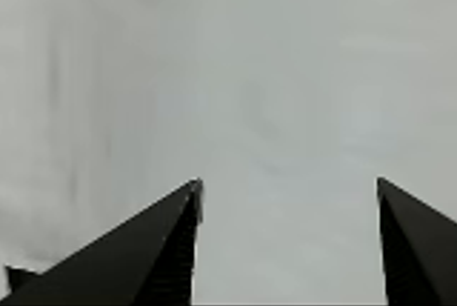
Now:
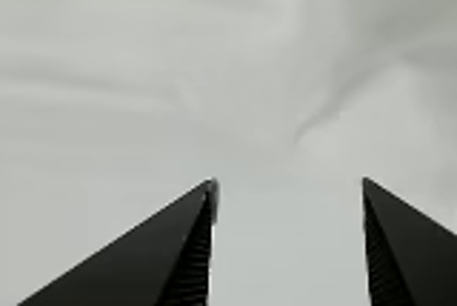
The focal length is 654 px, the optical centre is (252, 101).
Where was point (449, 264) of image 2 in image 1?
on the gripper
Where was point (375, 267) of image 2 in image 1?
on the gripper
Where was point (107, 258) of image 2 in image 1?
on the gripper
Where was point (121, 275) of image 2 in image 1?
on the gripper
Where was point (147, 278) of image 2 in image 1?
on the gripper
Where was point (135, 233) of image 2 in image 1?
on the gripper
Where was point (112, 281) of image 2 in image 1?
on the gripper
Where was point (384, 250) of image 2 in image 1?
on the gripper
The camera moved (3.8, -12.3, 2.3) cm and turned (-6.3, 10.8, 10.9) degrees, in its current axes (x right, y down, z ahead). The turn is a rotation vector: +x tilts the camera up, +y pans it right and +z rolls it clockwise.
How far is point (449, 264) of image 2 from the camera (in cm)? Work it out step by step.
Same point in image 1: it moves with the camera, so can't triangulate
Estimated depth ≈ 11.6 cm
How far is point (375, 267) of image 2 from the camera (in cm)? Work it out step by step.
Same point in image 1: it moves with the camera, so can't triangulate
Estimated depth ≈ 14.8 cm
